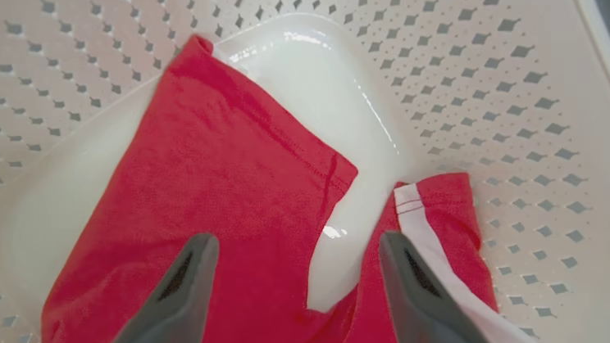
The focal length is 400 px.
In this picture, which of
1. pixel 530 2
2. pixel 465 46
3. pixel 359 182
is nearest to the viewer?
pixel 530 2

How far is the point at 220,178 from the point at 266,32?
0.093m

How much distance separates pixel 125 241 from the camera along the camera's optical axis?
208 mm

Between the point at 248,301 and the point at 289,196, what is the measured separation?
67mm

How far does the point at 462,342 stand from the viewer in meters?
0.067

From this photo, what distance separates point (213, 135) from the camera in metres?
0.230

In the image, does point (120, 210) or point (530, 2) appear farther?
point (120, 210)

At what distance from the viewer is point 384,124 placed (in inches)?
10.55

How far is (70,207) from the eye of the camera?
0.713 ft

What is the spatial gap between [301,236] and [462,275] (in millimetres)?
93

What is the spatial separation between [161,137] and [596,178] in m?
0.209

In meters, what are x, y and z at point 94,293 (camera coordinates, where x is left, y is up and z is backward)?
(0.107, -0.062, -0.194)

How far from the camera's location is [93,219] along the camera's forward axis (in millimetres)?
207

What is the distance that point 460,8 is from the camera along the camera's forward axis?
0.609 ft

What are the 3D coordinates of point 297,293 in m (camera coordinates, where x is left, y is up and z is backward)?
(0.005, -0.074, -0.238)

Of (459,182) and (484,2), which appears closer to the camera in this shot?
(484,2)

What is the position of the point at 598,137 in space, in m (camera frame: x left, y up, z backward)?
(-0.119, 0.014, -0.168)

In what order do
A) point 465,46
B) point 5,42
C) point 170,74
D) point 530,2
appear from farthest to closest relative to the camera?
point 170,74, point 465,46, point 530,2, point 5,42

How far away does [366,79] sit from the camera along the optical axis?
0.260 m

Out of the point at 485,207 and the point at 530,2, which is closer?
the point at 530,2

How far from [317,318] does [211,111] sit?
5.40 inches

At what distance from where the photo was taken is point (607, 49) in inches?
5.94

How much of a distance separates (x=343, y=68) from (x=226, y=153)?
0.309ft
